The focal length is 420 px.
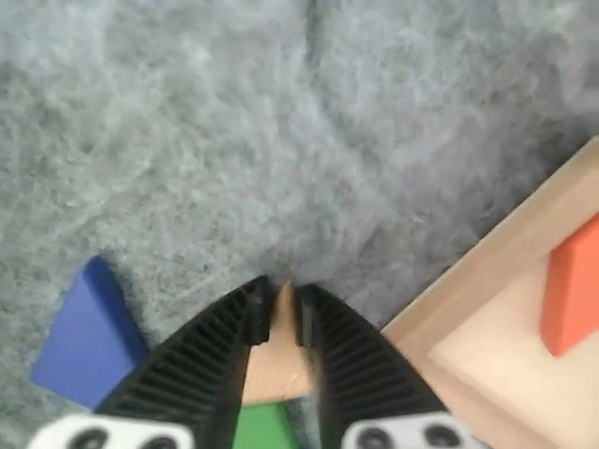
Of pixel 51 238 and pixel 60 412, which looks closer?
pixel 51 238

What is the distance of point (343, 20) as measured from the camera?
9.2 cm

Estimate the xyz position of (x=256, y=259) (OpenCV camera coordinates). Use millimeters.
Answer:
(-11, 11, 118)

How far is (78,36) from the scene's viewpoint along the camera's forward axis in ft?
0.309

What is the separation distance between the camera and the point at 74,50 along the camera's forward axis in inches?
3.75

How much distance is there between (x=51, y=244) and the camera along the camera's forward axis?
116 mm

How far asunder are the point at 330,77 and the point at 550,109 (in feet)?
0.170

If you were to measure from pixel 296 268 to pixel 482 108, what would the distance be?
6.2cm

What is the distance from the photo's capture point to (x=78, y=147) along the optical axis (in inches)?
4.12

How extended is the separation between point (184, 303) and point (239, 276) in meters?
0.019

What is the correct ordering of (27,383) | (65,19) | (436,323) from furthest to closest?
(27,383) > (436,323) > (65,19)

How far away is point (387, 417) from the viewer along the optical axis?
0.080 metres

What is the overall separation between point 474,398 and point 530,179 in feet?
0.229

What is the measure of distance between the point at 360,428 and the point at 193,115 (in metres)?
0.075

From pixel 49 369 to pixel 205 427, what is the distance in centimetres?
7.5

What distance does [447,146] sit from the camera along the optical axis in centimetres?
10.3

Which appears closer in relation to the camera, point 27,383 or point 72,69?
point 72,69

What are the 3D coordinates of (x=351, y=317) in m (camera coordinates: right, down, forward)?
(0.014, 0.025, 0.107)

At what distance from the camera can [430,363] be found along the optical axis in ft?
0.413

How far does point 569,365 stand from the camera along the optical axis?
0.130 m

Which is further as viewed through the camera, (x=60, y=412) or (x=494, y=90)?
(x=60, y=412)

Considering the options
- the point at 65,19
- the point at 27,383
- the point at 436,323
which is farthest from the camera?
the point at 27,383

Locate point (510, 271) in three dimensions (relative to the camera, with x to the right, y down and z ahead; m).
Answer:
(0.055, 0.013, 0.108)
